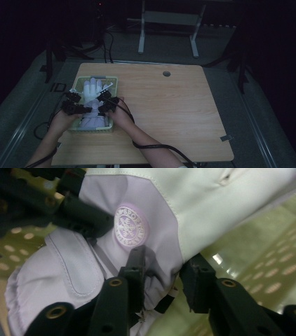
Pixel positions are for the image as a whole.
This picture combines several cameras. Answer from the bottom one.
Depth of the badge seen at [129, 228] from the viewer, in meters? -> 0.09 meters, roughly.
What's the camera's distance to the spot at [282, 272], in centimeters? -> It's 9 centimeters away.
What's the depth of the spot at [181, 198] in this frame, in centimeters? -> The camera is 8 centimeters from the spot at [181, 198].
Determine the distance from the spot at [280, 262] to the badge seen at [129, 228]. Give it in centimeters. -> I'd say 10 centimeters.
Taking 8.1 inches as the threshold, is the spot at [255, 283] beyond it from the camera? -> nope
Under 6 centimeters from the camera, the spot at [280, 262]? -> nope
